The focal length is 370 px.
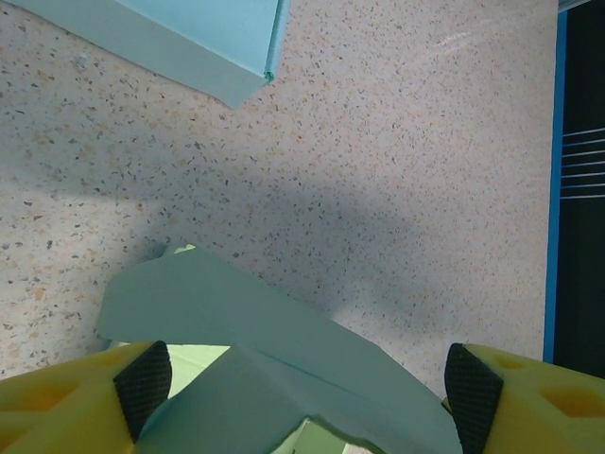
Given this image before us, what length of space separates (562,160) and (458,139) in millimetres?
351

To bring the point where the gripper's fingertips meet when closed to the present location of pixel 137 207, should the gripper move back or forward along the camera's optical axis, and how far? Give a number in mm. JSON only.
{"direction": "forward", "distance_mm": 115}

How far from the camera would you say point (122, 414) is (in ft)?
0.241

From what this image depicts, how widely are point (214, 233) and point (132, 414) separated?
16.4cm

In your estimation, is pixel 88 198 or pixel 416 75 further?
pixel 416 75

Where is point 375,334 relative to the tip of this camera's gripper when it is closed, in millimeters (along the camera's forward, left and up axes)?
(237, -64, -62)

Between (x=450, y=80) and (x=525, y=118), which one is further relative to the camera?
(x=525, y=118)

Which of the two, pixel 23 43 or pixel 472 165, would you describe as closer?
pixel 23 43

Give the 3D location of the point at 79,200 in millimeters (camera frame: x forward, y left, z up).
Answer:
(190, 116, 13)

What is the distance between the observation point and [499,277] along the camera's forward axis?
475 mm

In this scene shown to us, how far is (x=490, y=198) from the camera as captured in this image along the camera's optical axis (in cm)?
45.9

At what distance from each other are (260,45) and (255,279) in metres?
0.145

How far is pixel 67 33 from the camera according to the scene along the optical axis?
0.613ft

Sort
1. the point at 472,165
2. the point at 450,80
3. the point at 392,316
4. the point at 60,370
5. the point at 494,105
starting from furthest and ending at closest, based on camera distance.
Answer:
the point at 494,105 → the point at 472,165 → the point at 450,80 → the point at 392,316 → the point at 60,370

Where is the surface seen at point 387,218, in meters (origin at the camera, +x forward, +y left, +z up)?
(0.339, -0.078, 0.007)

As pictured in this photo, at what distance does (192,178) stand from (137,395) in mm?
165

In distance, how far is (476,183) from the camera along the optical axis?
44.0 cm

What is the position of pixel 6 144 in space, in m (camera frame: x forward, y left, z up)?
(0.172, 0.140, 0.039)

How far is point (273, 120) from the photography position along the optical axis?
26.3 cm

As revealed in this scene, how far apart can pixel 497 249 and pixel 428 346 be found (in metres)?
0.180

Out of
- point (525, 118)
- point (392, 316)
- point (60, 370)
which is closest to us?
point (60, 370)

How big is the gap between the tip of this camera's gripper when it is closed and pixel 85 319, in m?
0.152

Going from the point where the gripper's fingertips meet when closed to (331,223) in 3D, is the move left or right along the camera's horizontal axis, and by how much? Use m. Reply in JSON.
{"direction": "right", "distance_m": 0.022}

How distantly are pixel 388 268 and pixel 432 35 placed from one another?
0.821 ft

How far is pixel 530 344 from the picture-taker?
21.13 inches

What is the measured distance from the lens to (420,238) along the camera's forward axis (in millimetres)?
370

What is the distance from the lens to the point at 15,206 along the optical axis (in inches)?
6.85
